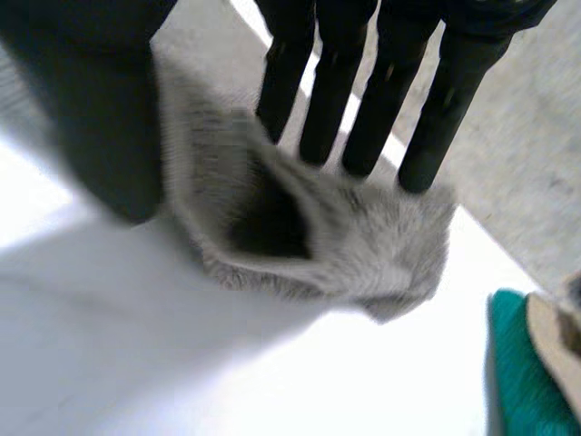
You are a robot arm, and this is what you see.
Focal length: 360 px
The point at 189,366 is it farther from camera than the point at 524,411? Nope.
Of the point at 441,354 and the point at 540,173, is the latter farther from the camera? Yep.
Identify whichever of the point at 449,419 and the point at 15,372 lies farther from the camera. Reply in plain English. Given the point at 449,419 and the point at 15,372, the farther one from the lens is the point at 449,419.
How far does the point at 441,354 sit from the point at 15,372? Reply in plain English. Between the point at 15,372 and the point at 441,354, the distance is 0.213 meters.
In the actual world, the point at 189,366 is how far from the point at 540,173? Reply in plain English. As the crow flies, the point at 189,366 to the point at 540,173 is 0.501 meters.
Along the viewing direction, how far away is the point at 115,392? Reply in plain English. In camera coordinates, the point at 115,392 has a depth of 0.126 meters.
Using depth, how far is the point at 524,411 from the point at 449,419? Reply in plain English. The segment joining the point at 524,411 and the point at 449,419 has a length of 0.043 meters.
